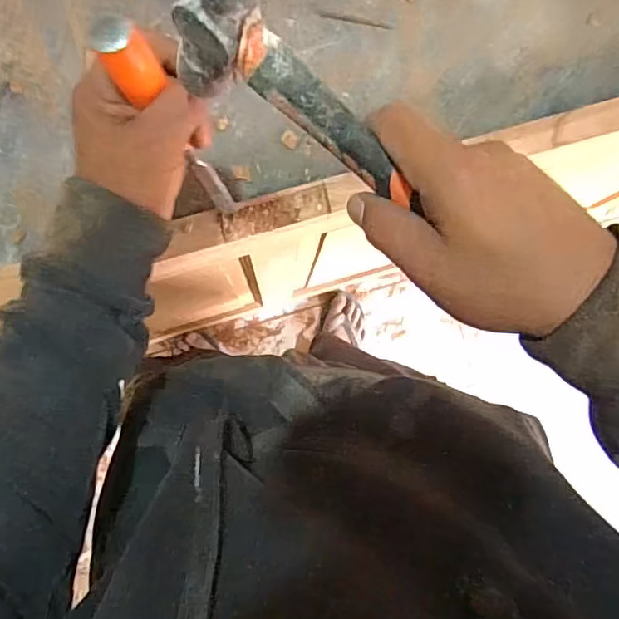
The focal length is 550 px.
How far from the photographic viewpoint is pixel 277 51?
9.22 inches

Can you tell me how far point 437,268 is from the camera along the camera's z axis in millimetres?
235

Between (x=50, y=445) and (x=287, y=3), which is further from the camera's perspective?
(x=287, y=3)

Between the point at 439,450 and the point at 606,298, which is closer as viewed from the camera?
the point at 606,298

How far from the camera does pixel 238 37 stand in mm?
232

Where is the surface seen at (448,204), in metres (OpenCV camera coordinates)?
(0.058, -0.043, 0.227)

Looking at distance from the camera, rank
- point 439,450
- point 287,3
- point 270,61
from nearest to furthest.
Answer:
point 270,61, point 439,450, point 287,3

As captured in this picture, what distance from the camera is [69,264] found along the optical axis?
1.034 ft

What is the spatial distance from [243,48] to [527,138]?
0.40 metres

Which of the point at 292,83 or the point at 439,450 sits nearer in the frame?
the point at 292,83

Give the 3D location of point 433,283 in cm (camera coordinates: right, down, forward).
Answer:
(5.4, -1.1, 23.7)

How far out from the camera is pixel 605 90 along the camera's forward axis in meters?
0.58

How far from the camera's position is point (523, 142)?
1.793 feet

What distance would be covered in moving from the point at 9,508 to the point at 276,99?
244 millimetres

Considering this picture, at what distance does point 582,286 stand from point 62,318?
0.869 feet

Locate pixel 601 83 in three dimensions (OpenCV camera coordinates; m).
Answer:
(0.313, -0.242, 0.582)

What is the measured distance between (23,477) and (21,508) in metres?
0.01

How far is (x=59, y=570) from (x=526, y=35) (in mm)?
623

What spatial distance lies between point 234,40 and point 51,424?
0.22 meters

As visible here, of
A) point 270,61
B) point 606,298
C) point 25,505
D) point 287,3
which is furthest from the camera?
point 287,3

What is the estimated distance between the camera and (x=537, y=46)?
0.57 meters

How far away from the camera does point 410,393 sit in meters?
0.37

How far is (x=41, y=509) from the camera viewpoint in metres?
0.30
